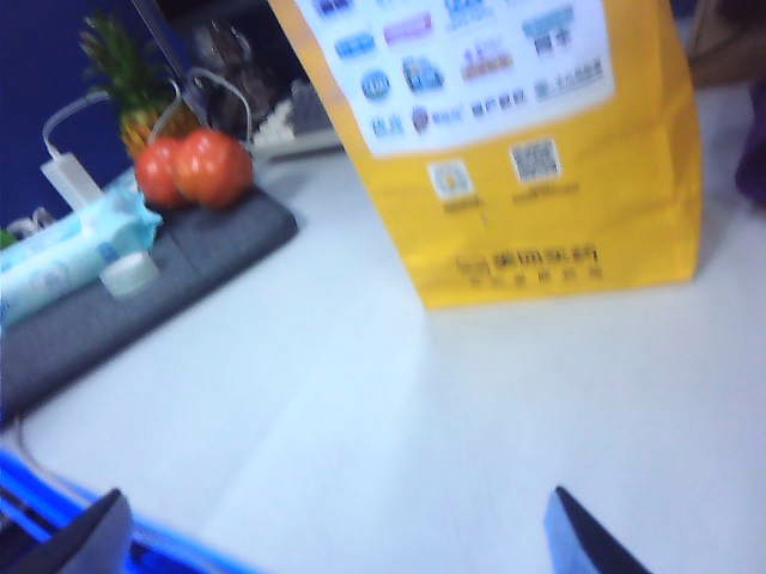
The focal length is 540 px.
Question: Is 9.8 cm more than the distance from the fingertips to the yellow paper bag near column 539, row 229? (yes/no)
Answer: no

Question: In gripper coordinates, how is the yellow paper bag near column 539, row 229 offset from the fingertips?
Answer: 8.1 cm right, 3.8 cm down, 19.0 cm forward

